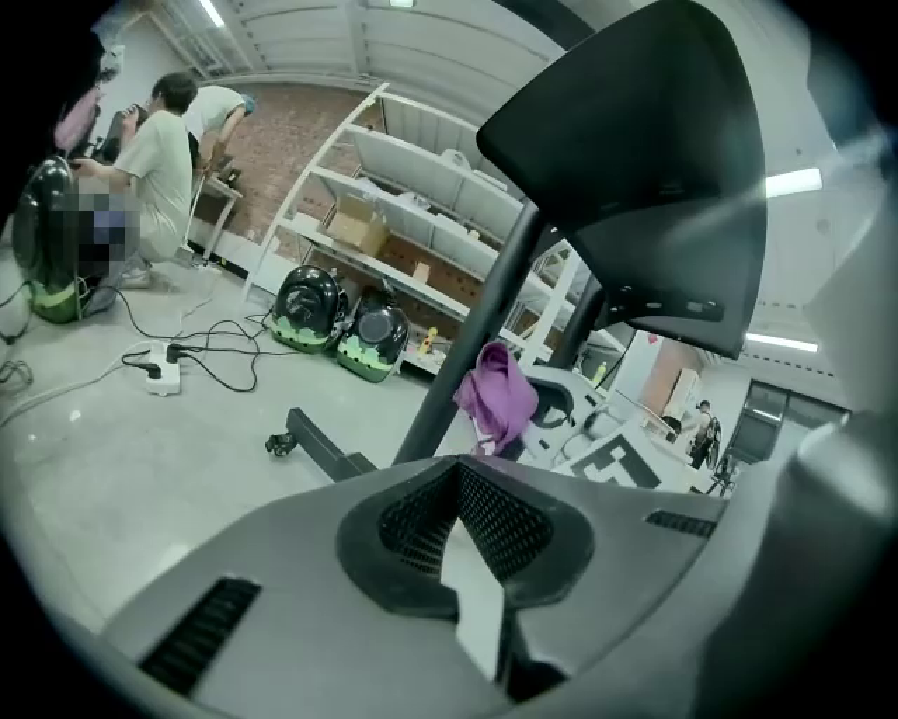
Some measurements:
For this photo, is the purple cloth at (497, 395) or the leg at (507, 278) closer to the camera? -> the purple cloth
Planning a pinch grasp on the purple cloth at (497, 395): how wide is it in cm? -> 7.2 cm
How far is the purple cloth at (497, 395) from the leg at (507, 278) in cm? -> 14.7 cm
